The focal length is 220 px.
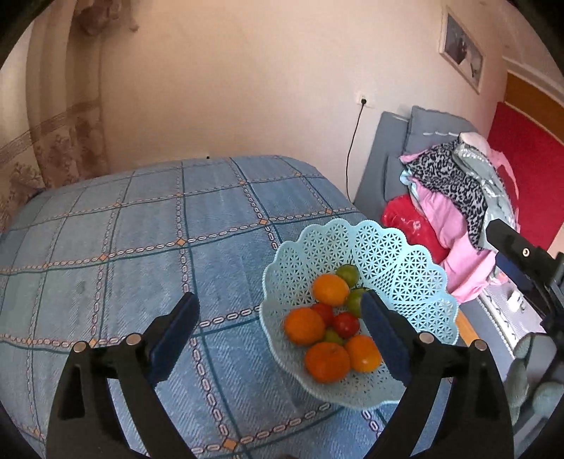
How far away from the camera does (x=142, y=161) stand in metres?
0.94

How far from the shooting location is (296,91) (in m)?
1.00

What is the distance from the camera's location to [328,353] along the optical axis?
155 millimetres

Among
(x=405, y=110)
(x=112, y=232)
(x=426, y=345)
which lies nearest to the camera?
(x=426, y=345)

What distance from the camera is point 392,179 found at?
1.31 metres

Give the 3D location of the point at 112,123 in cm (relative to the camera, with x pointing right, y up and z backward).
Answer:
(-83.8, 55.0, -74.1)

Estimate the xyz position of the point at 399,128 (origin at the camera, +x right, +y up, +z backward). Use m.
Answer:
(0.849, 0.740, -1.234)

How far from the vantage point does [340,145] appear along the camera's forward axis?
4.349 ft

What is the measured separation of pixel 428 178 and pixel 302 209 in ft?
4.01

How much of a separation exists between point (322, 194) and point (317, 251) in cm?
19.4

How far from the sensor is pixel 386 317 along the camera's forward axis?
0.262ft

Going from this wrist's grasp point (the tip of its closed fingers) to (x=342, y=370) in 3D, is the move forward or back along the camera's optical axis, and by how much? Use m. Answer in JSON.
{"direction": "forward", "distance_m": 0.018}

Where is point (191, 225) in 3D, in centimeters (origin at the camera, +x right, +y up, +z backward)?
(-13.4, 1.2, -31.3)

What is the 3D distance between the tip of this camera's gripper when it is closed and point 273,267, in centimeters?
8.7

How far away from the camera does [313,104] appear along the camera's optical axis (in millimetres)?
1081

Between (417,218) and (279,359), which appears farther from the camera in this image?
(417,218)

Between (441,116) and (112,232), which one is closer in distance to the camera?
(112,232)

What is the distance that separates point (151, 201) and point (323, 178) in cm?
37.0

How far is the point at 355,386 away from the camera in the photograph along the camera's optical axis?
0.15 metres

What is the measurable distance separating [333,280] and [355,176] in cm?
150.0

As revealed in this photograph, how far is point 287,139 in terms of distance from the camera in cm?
118.0

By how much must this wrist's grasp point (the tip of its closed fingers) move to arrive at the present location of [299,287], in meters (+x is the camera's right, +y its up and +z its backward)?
(0.024, -0.027, -0.114)

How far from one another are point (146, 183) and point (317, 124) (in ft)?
3.56

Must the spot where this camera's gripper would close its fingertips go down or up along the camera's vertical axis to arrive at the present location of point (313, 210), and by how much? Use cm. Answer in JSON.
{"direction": "up", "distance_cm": 7.5}

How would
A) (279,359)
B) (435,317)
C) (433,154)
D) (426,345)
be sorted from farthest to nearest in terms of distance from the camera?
(433,154), (435,317), (279,359), (426,345)

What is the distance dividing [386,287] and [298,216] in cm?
18.0

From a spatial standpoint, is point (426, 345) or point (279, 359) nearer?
point (426, 345)
